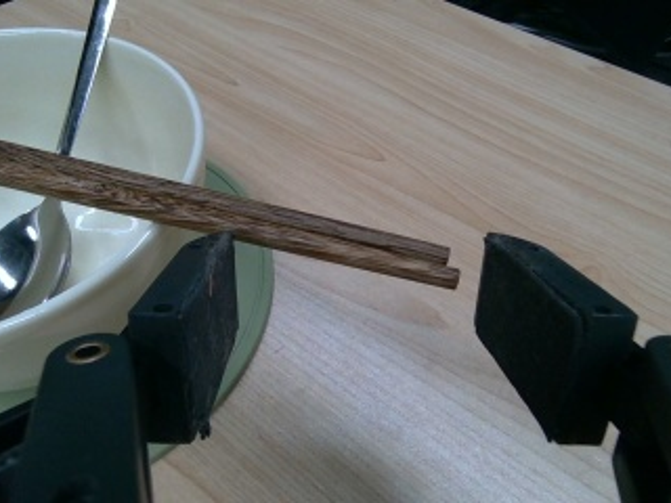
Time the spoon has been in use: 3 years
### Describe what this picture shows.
A pair of brown chopsticks rests across a cream bowl with a metal spoon in it, on a green plate or mat on a light wood table, with the dark jaws of a gripper in front.

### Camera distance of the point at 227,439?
~14.3 centimeters

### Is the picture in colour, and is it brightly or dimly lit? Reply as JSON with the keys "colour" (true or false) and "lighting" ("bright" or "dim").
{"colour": true, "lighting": "dim"}

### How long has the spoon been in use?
3 years

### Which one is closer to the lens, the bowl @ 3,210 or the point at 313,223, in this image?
The point at 313,223

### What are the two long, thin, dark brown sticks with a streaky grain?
They are a pair of wooden chopsticks.

